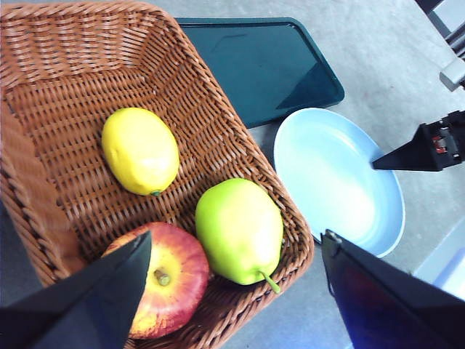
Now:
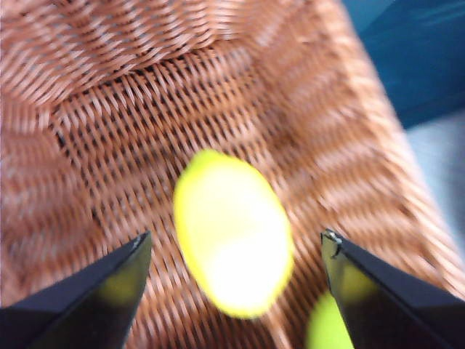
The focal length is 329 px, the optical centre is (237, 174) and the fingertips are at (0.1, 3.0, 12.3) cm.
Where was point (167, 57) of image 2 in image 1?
[89, 71]
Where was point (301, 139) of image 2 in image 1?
[181, 121]
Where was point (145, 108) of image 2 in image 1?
[76, 97]
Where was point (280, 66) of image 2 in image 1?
[163, 82]
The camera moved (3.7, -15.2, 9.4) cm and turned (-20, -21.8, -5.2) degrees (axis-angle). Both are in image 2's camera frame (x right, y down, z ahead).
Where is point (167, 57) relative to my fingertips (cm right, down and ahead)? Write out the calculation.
In image 1: (89, 71)
Lens distortion: small
Without the rotation = (89, 71) rotated by (20, 21.8, 5.2) degrees = (226, -69)
Disparity in y = -69 - 57 = -126 px
Pixels from centre = -69 - 174 = -243 px
Depth = (focal length * move down - pixels from centre * move ahead) / disparity = (329 * (-15.2) - (-243) * 9.4) / (-126) = (-5000.8 - (-2284.2)) / (-126) = -2716.6 / (-126) = 21.6 cm
Right of the camera = (x - centre x) * depth / focal length = (167 - 237) * 21.6 / 329 = -4.6 cm
Down from the camera = (y - centre y) * depth / focal length = (57 - 174) * 21.6 / 329 = -7.7 cm
Offset = (right, down, depth) - fingertips = (-4.6, -7.7, 21.6) - (0.1, 3.0, 12.3) = (-4.7, -10.7, 9.3) cm
Is that point where the fingertips would close? no
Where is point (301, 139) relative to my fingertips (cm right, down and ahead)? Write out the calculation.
In image 1: (181, 121)
Lens distortion: small
Without the rotation = (181, 121) rotated by (20, 21.8, 5.2) degrees = (322, -12)
Disparity in y = -12 - 139 = -151 px
Pixels from centre = -12 - 174 = -186 px
Depth = (focal length * move down - pixels from centre * move ahead) / disparity = (329 * (-15.2) - (-186) * 9.4) / (-151) = (-5000.8 - (-1748.4)) / (-151) = -3252.4 / (-151) = 21.5 cm
Right of the camera = (x - centre x) * depth / focal length = (301 - 237) * 21.5 / 329 = 4.2 cm
Down from the camera = (y - centre y) * depth / focal length = (139 - 174) * 21.5 / 329 = -2.3 cm
Offset = (right, down, depth) - fingertips = (4.2, -2.3, 21.5) - (0.1, 3.0, 12.3) = (4.1, -5.3, 9.2) cm
Is that point where the fingertips would close? no
